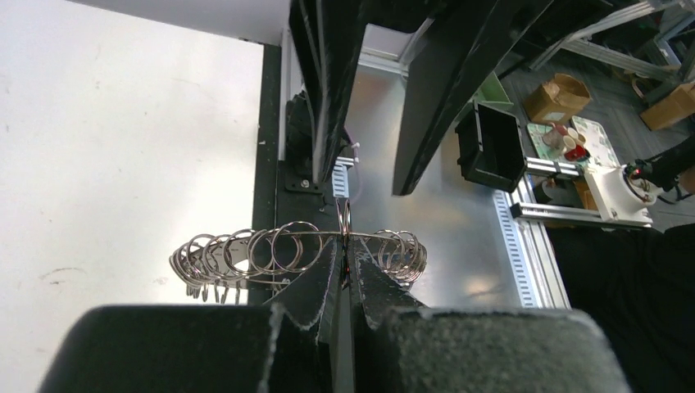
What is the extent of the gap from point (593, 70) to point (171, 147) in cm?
379.5

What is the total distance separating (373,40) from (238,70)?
326 millimetres

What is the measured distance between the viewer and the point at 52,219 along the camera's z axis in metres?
0.460

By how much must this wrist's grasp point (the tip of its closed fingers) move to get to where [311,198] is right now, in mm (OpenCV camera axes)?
(-67, -21, 459)

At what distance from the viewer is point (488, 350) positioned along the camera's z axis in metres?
0.031

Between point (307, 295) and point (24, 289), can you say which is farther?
point (24, 289)

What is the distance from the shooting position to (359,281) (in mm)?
94

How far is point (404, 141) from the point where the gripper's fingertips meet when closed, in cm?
5.1

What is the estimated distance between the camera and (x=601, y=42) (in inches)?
111.47

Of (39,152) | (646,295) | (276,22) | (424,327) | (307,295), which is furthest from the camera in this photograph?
(646,295)

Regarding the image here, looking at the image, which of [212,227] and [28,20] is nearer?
[212,227]

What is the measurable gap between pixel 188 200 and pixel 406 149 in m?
0.467

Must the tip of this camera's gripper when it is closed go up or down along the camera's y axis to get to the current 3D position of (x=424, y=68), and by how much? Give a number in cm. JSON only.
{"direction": "up", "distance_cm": 7.4}

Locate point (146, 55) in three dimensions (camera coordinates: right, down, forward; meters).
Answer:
(-0.363, -0.256, 0.621)

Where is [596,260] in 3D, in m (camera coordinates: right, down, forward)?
(0.599, 0.149, 0.863)

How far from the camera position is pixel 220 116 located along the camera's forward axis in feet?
2.027

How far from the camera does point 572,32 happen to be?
1.627m

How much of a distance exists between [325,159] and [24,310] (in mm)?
476

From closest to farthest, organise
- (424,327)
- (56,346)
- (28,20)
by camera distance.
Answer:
(424,327) < (56,346) < (28,20)

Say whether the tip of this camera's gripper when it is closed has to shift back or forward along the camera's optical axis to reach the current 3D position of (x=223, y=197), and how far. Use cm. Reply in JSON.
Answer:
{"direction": "forward", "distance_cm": 40.4}

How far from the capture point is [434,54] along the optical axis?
14.1 centimetres

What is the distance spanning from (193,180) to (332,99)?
485mm

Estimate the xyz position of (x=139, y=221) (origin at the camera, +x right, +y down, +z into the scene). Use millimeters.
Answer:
(-298, 30, 496)

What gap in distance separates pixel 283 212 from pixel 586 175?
2.504 feet

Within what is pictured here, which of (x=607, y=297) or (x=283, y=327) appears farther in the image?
(x=607, y=297)

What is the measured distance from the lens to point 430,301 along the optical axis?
1.982 feet

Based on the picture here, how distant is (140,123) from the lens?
56.2cm
